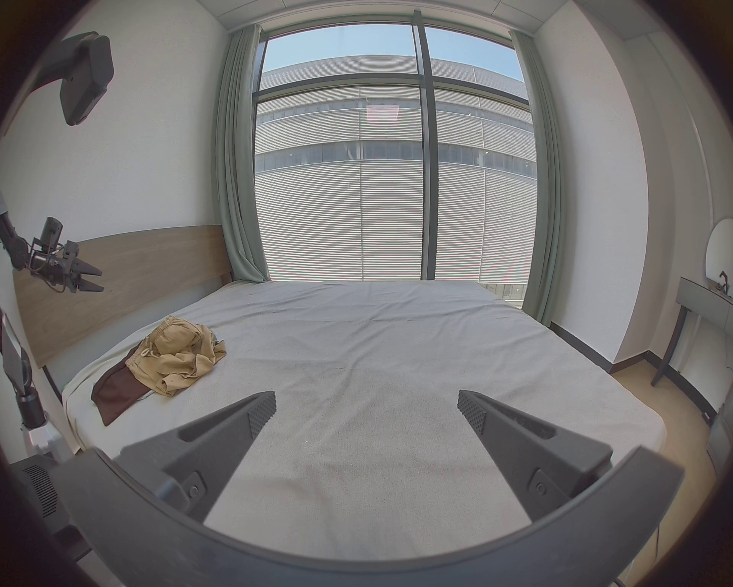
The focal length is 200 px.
Point (x=530, y=315) lies at roughly 1.35m from the camera.
Comparing how far point (x=479, y=240) and point (x=222, y=328) are from the camera, the nearer is point (x=222, y=328).
Point (x=389, y=288) appears at a camera distance of 1.24m.
A string stretched from point (x=222, y=328) to point (x=530, y=315) would measure 2.07m.
In the real scene, point (x=326, y=258) and point (x=479, y=240) are separated by 1.21m, point to point.
